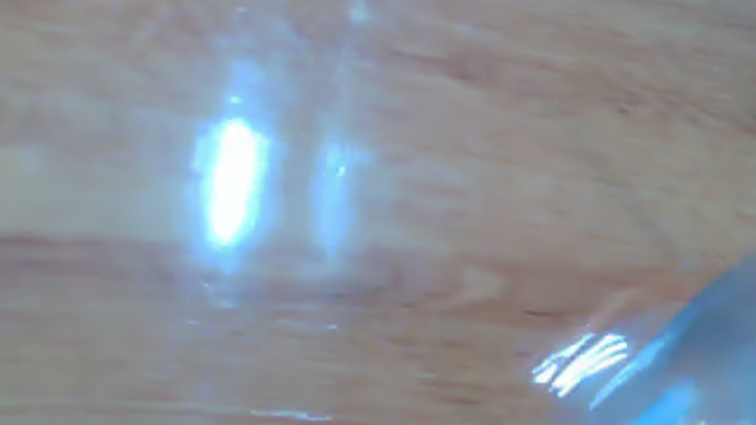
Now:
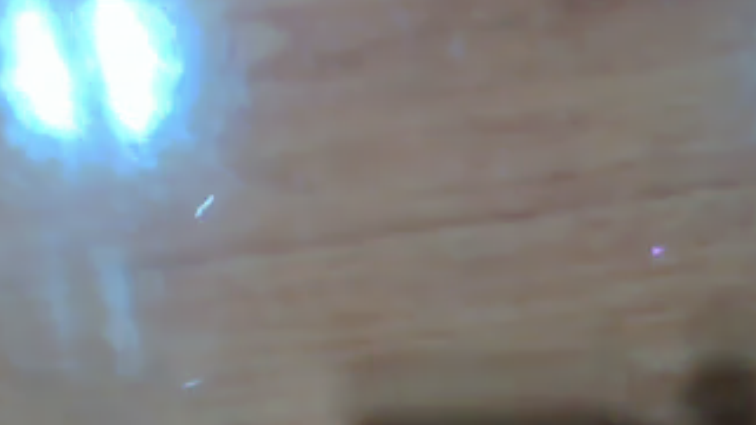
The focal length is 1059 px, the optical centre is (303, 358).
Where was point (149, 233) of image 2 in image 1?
[345, 424]
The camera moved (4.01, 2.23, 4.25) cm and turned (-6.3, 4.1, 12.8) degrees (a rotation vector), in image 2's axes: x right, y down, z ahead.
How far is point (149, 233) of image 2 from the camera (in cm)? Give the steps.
Same point in image 1: (345, 424)
Lens distortion: small
Corrected for the turn = (345, 424) rotated by (6.3, -4.1, -12.8) degrees = (270, 306)
Disparity in x = 270 - 149 = 121 px
Pixels from centre = 270 - 303 = -33 px
Depth = (focal length * move right - pixels from centre * move ahead) / disparity = (1059 * 4.01 - (-33) * 4.25) / 121 = (4246.59 - (-140.25)) / 121 = 4386.84 / 121 = 36.3 cm
